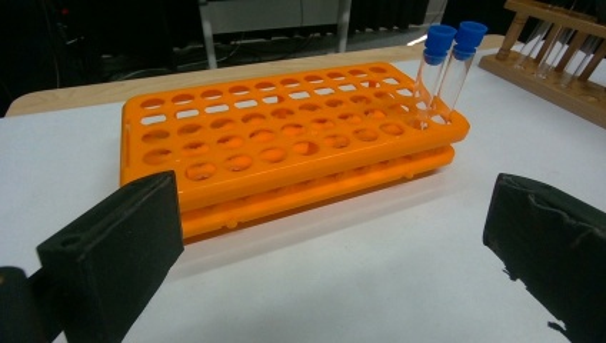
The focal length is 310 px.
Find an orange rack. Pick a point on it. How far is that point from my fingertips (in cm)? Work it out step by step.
Where the fingertips would meet: at (329, 192), depth ≈ 11.4 cm
Orange rack: at (275, 143), depth ≈ 20.7 cm
Ahead = object depth - fingertip depth = 20.7 - 11.4 = 9.3 cm
Right of the fingertips ≈ -2.8 cm
Down from the fingertips ≈ -2.6 cm
Straight-line distance = sqrt(ahead^2 + right^2 + down^2) = sqrt(9.3^2 + (-2.8)^2 + (-2.6)^2) = 10.1 cm
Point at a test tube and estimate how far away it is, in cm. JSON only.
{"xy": [440, 32], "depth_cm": 18.3}
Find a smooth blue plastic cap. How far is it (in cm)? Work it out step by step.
Pixel: (472, 30)
Edge pixels: (459, 30), (482, 38)
Span in the image = sqrt((482 - 459)^2 + (38 - 30)^2) = 24 px
True span ≈ 1.5 cm
Distance = focal length * true span / span in the image = 310 * 1.5 / 24 = 19.4 cm
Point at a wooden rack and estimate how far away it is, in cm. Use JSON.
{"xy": [579, 97], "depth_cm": 34.6}
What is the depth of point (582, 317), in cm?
6.2
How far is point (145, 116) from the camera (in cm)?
22.6
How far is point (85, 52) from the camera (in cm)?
147.6
